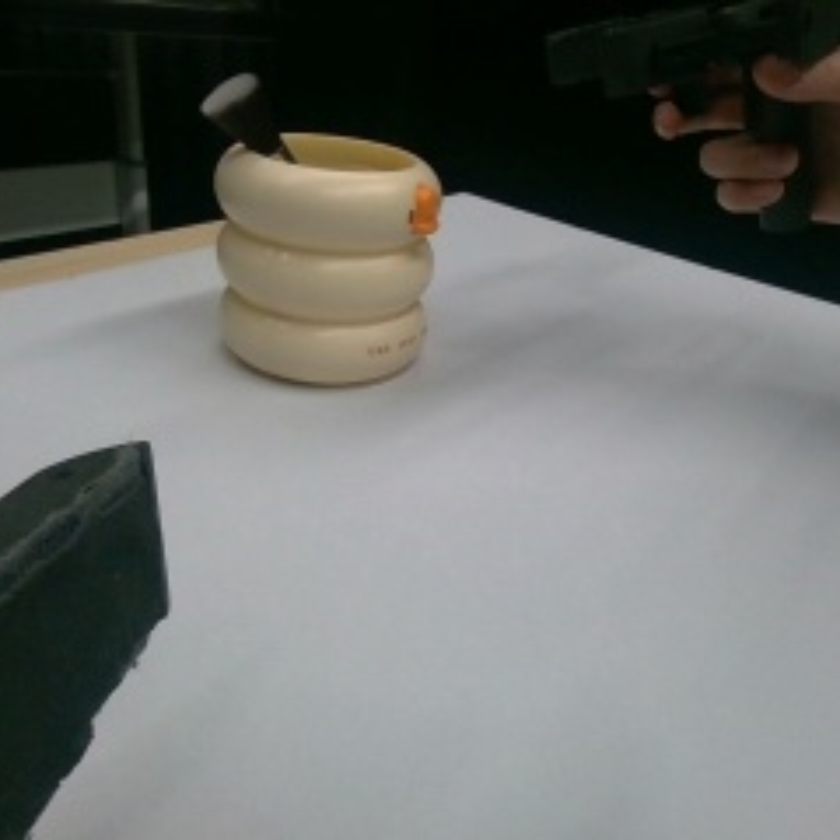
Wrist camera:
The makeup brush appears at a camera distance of 0.310 m.
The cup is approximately 0.097 m in width.
